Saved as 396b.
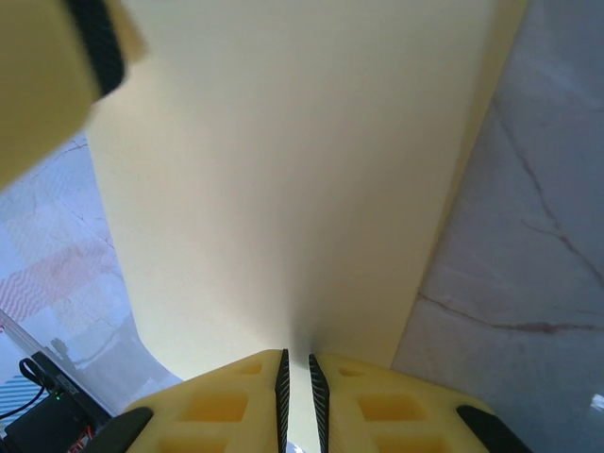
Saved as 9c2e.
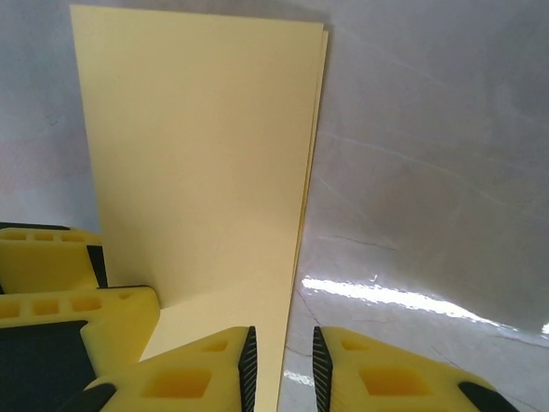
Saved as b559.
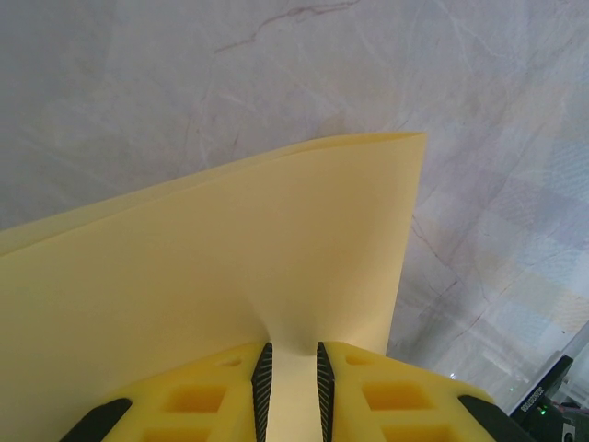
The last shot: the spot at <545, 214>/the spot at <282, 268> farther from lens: spot at <545, 214>
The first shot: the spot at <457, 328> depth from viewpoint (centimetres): 6
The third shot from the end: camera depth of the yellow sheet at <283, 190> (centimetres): 7
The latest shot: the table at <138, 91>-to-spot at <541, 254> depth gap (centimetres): 16
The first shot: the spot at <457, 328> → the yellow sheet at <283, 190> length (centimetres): 4
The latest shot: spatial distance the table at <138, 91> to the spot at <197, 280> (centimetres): 4
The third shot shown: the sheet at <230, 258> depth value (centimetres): 7
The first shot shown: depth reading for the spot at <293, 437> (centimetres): 12
